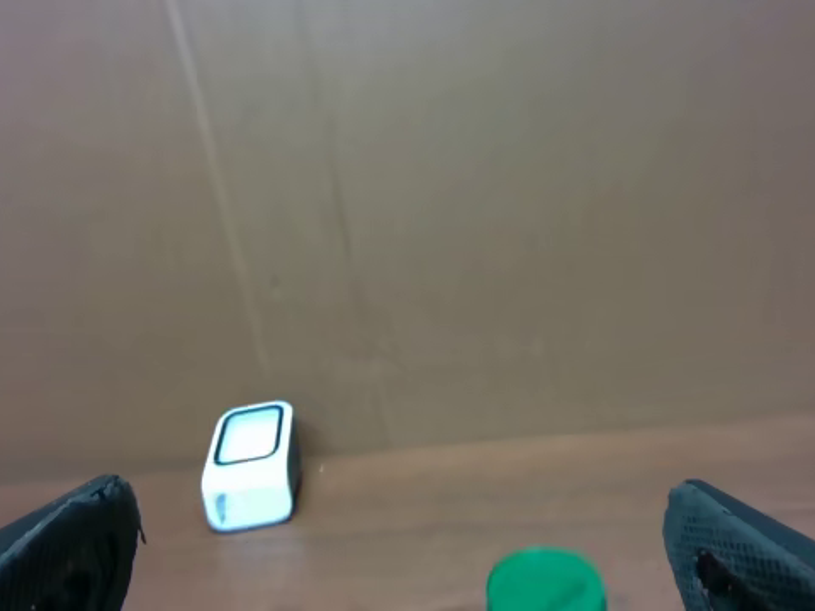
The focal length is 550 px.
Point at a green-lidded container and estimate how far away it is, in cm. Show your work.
Position in the image: (544, 579)
Edge pixels: (488, 579), (601, 579)
Apparent size = 601 - 488 = 113 px
Physical size ≈ 6.3 cm
Distance from the camera = focal length × physical size / apparent size = 550 × 6.3 / 113 = 30.7 cm
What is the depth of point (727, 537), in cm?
7.7
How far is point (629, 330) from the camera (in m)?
0.587
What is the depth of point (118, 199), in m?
0.658
